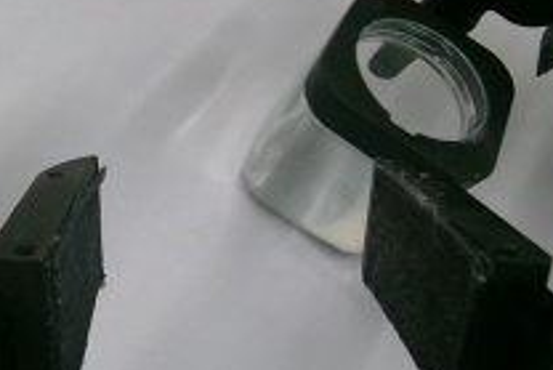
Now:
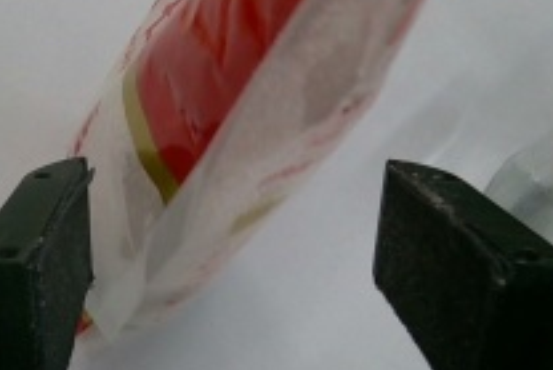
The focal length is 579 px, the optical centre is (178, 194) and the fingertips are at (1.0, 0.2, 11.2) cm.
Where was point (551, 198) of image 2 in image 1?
[296, 147]
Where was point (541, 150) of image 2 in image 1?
[291, 94]
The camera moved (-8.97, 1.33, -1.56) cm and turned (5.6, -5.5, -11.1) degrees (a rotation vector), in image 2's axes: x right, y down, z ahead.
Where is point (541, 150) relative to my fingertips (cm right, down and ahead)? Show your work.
Match in image 1: (291, 94)
Lens distortion: small
Without the rotation = (291, 94) rotated by (-5.6, 5.5, 11.1) degrees = (360, 179)
Disparity in x = 360 - 541 = -181 px
Pixels from centre = 360 - 178 = 182 px
Depth = (focal length * move right - pixels from centre * move ahead) / disparity = (579 * (-8.97) - 182 * (-1.56)) / (-181) = (-5193.63 - (-283.92)) / (-181) = -4909.71 / (-181) = 27.1 cm
Right of the camera = (x - centre x) * depth / focal length = (541 - 178) * 27.1 / 579 = 17.0 cm
Down from the camera = (y - centre y) * depth / focal length = (150 - 194) * 27.1 / 579 = -2.1 cm
Offset = (right, down, depth) - fingertips = (17.0, -2.1, 27.1) - (1.0, 0.2, 11.2) = (16.0, -2.3, 15.9) cm
Would closing now pinch that exact spot? no
